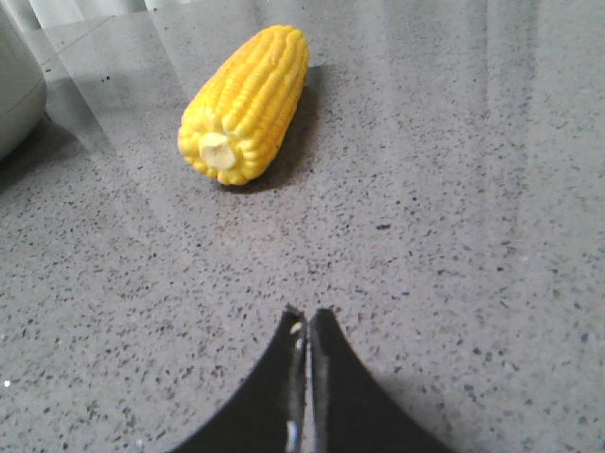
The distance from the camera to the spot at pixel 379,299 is 171 mm.
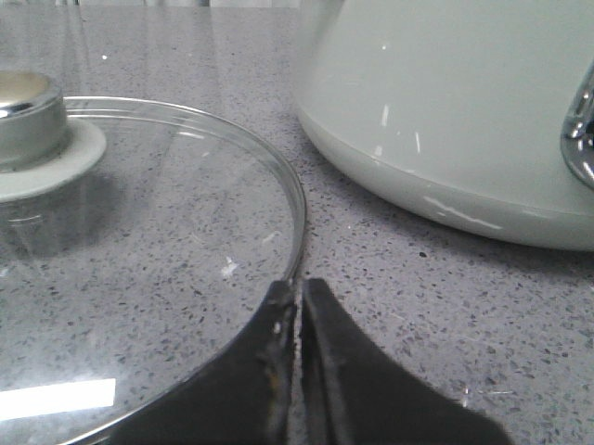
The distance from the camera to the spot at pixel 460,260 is 207 mm.
